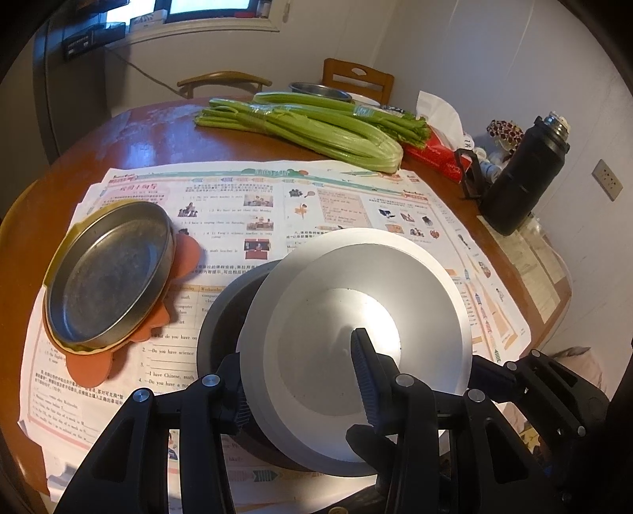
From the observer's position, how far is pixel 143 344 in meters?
0.15

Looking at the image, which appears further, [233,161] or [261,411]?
[233,161]

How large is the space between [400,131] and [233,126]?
316 mm

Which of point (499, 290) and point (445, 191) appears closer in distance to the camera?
point (499, 290)

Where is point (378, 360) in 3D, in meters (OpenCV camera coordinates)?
(0.026, 0.036, 0.090)

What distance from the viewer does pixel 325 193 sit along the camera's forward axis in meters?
0.31

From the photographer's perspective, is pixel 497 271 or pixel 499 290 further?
pixel 497 271

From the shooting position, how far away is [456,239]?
0.33m

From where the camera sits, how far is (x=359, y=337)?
0.11m

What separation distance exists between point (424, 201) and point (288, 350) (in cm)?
35.5

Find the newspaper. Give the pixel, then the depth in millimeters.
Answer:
[356, 198], 320 millimeters

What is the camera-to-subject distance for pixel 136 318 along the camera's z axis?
12.3 centimetres

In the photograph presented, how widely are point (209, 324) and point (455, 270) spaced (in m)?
0.29

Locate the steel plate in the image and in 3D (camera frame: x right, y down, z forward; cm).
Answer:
[107,273], at (-17.6, 0.2, 15.5)

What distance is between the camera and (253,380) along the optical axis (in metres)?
0.08

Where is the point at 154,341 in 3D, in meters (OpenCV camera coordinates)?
(-0.125, 0.056, 0.158)

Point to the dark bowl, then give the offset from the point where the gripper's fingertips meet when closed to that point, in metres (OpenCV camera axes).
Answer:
(222, 316), offset (-0.056, -0.006, 0.013)

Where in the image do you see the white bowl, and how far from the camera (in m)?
[323,329], 0.128 m

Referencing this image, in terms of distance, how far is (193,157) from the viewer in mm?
315

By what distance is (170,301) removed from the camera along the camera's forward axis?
0.591ft

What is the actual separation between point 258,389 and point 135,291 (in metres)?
0.14
